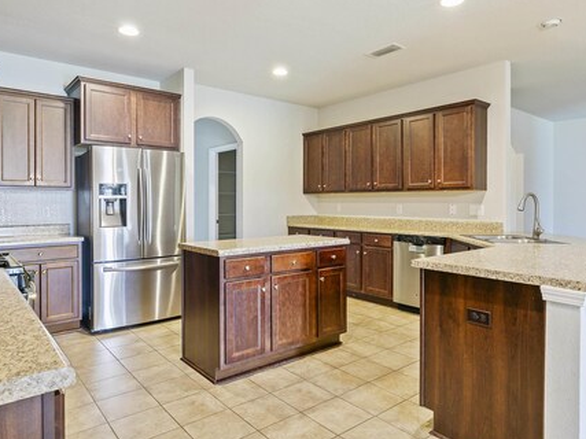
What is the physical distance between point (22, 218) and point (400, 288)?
3.88 m

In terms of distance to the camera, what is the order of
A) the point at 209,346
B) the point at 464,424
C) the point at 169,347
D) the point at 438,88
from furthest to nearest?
the point at 438,88
the point at 169,347
the point at 209,346
the point at 464,424

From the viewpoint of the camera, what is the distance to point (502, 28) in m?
3.29

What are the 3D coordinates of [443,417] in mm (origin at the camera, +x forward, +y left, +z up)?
(2154, -757, -990)

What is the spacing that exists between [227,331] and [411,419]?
48.2 inches

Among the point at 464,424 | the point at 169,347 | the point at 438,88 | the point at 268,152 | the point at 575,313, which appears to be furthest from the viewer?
the point at 268,152

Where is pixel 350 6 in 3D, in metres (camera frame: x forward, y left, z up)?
(2.92, -0.41, 1.53)

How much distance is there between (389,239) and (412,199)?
680mm

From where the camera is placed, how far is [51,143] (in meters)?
3.90

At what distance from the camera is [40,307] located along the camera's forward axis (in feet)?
12.1

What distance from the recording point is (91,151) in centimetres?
380

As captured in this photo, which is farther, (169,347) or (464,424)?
(169,347)

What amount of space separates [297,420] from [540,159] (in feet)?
20.4

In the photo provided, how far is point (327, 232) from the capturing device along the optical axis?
551 centimetres

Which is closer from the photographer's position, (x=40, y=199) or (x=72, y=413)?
(x=72, y=413)

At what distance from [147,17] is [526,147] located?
18.5 feet

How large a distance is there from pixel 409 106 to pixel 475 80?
0.85 m

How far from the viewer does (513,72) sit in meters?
4.39

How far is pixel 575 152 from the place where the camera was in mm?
6735

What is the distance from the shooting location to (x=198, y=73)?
4527 mm

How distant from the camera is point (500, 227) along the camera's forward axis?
4197 millimetres

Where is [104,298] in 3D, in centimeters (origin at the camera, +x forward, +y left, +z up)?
(385, 173, -72)

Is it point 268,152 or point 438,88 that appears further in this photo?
point 268,152
